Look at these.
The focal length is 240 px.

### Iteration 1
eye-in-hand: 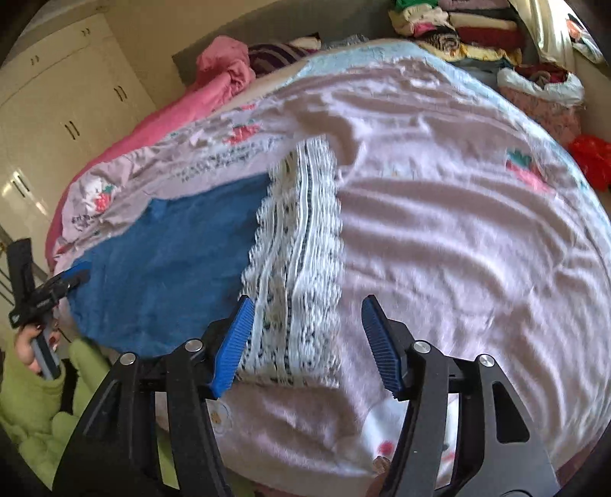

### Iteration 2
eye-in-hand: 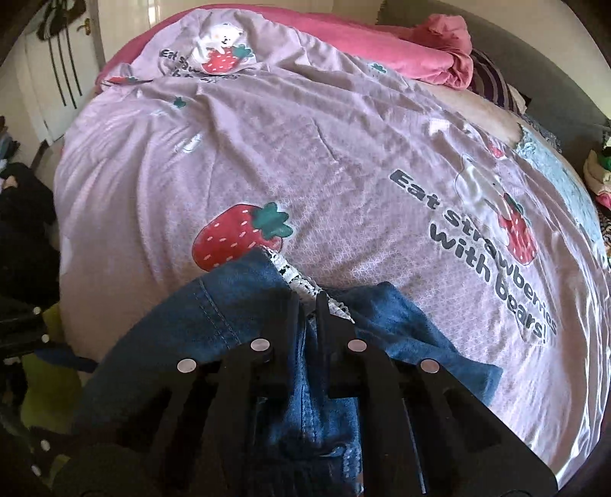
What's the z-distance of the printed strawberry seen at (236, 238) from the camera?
Roughly 16.0 cm.
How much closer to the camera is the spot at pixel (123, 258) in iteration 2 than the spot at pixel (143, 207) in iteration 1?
25.2 cm.
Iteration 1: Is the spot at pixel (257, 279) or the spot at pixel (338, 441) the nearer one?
The spot at pixel (338, 441).
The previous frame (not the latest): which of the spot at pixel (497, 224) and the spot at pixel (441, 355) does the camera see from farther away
The spot at pixel (497, 224).
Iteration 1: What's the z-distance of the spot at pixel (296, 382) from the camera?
Roughly 12.6 cm.
